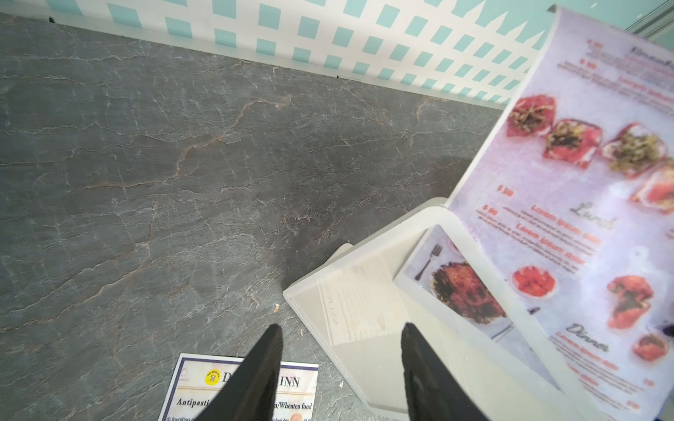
offset from gripper axis to the white menu holder @ (361, 347) = right: 2.0 cm, then down: 11.8 cm
the white menu holder @ (361, 347) forward offset from the jaw tips along the gripper's axis = 7.4 cm
